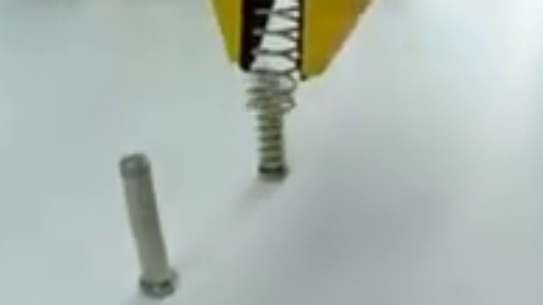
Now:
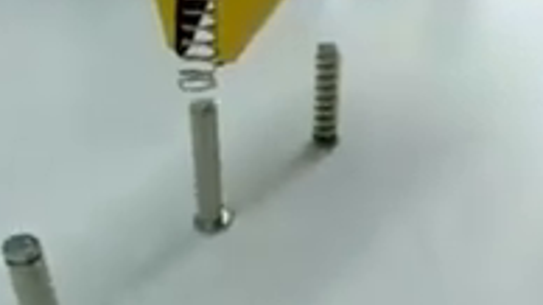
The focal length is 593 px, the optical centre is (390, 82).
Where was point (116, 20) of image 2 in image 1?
[50, 41]
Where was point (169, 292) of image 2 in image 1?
out of view
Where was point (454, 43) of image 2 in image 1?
[402, 38]
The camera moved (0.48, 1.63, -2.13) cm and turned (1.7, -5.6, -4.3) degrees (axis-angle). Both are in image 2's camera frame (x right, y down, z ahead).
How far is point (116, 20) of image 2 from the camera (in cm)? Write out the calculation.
Same point in image 1: (50, 41)
Lens distortion: too large to triangulate
Estimated depth: about 59.6 cm
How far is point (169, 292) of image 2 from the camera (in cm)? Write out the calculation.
Same point in image 1: out of view, so can't triangulate
Estimated depth: about 20.7 cm
